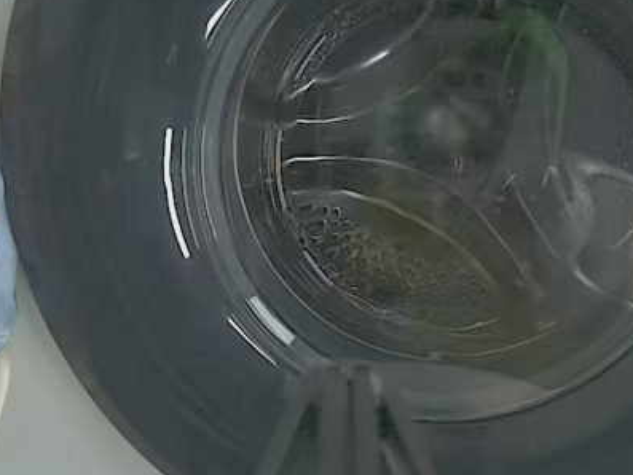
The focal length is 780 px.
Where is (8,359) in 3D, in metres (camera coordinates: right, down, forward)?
(-0.188, 0.076, 0.487)

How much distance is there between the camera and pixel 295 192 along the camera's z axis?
505 millimetres

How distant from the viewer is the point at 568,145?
45.8 centimetres

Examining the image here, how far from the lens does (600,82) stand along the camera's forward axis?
446mm

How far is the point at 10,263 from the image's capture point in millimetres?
439

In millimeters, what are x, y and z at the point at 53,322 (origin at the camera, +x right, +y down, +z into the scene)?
(-156, 52, 475)

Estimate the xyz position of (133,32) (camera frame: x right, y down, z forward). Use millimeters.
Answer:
(-99, -111, 446)

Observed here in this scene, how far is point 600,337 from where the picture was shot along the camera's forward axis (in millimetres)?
459

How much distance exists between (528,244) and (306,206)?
14.2cm

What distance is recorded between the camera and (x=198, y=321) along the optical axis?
48.8cm

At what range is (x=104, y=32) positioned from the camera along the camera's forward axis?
0.442 meters

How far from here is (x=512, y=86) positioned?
1.515 feet

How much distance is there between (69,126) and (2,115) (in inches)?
1.40

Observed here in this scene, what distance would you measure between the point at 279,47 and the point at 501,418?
0.264 metres

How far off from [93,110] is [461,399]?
280 millimetres

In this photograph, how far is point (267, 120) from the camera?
0.491 metres
